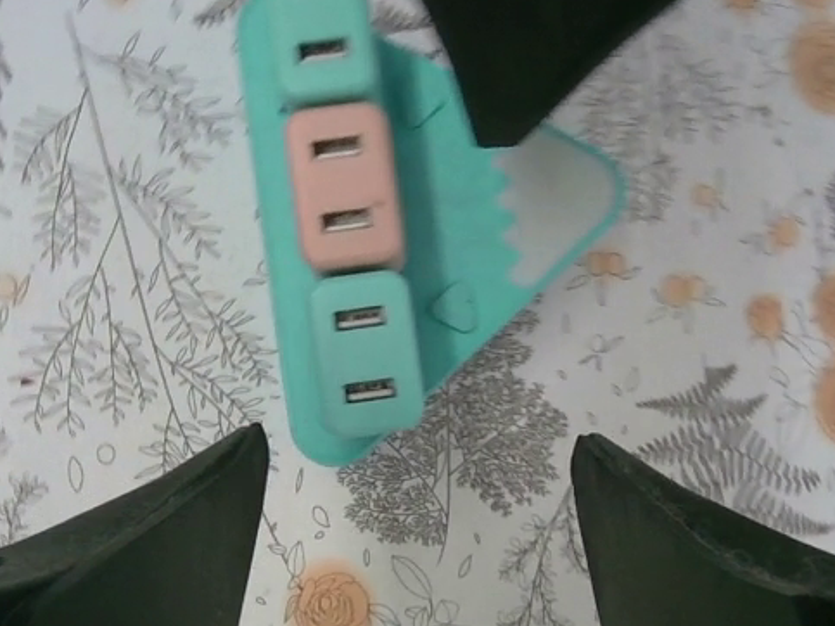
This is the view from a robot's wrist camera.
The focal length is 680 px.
Going by the photo, to move the pink plug at pixel (339, 144) to where the teal plastic socket strip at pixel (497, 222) is, would you go right or left?
Answer: right
Can you tell me if the teal plastic socket strip is right or left of the teal plug at pixel (362, 313) in this shot?
Answer: right
Which vertical direction in the frame gets the teal plug at pixel (362, 313) over to the pink plug at pixel (339, 144)?
Answer: up
